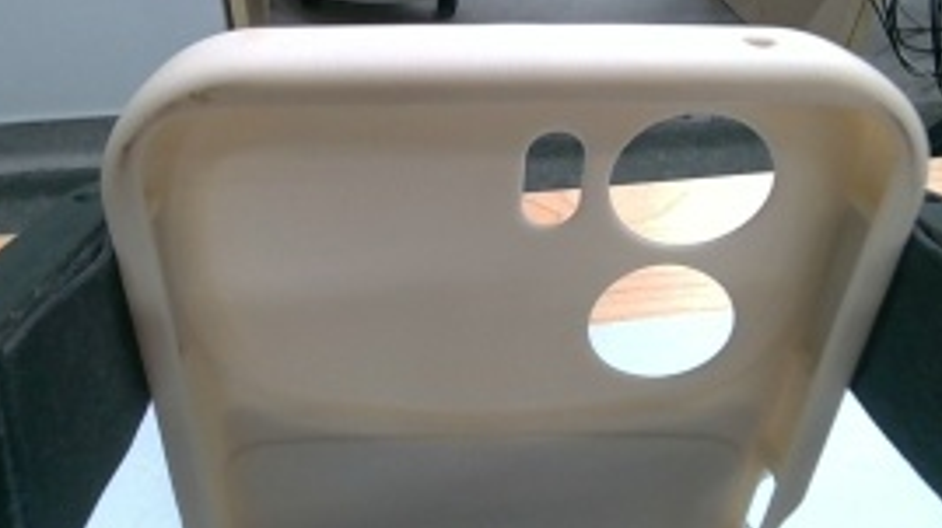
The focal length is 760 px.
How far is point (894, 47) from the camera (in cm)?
156.4
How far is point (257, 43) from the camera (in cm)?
6.8
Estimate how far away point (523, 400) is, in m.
0.091
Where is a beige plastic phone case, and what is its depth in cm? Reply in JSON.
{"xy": [411, 435], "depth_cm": 9.3}
